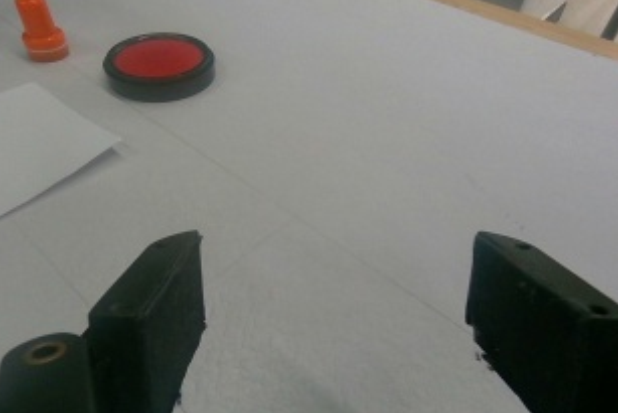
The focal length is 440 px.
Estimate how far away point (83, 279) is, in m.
0.175
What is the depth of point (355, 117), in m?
0.261
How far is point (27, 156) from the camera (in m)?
0.224
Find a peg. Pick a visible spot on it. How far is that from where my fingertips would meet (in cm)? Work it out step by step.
Where the fingertips would meet: at (331, 262), depth: about 11.2 cm
Peg: at (41, 29), depth: about 28.1 cm
Ahead = object depth - fingertip depth = 28.1 - 11.2 = 16.9 cm
Right of the fingertips: about -17.4 cm
Down from the fingertips: about -14.1 cm
Straight-line distance = sqrt(ahead^2 + right^2 + down^2) = sqrt(16.9^2 + (-17.4)^2 + (-14.1)^2) = 28.1 cm
